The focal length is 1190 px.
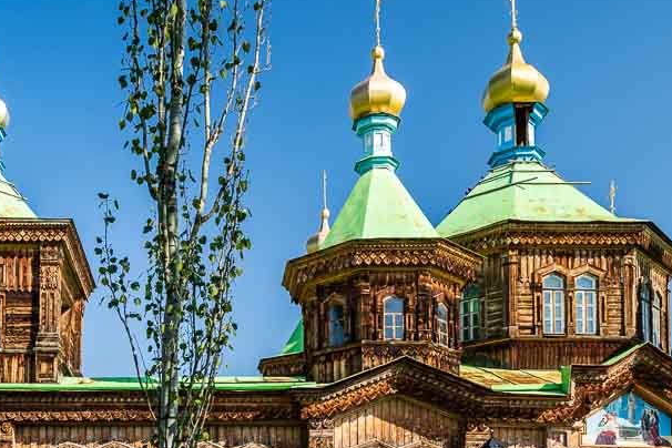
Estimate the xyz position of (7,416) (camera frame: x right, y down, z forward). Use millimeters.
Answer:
(-6324, 3708, 22954)

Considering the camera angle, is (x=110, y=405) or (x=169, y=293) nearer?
(x=169, y=293)

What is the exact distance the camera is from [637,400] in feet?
78.3

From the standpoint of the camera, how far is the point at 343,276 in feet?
80.5

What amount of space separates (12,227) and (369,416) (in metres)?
9.71

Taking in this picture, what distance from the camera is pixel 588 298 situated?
1047 inches

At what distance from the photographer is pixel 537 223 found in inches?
1049

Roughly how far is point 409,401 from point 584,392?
352cm

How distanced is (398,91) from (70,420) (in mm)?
11352

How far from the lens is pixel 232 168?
1292 centimetres

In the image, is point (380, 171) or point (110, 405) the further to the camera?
point (380, 171)

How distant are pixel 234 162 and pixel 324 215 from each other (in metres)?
25.7

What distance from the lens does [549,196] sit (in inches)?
1107

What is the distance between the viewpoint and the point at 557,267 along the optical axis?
26665 mm

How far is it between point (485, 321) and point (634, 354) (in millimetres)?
4179

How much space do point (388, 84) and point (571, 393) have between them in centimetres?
951

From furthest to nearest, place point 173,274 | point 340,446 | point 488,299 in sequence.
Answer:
point 488,299 → point 340,446 → point 173,274

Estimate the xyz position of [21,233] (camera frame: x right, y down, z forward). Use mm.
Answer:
(-7113, 221, 27120)

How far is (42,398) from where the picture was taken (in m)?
22.9

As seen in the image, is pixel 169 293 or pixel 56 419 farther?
pixel 56 419

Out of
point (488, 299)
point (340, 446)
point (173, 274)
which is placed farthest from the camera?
point (488, 299)

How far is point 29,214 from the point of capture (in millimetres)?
27899

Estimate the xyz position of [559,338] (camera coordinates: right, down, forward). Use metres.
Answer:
(4.97, 2.56, 26.17)
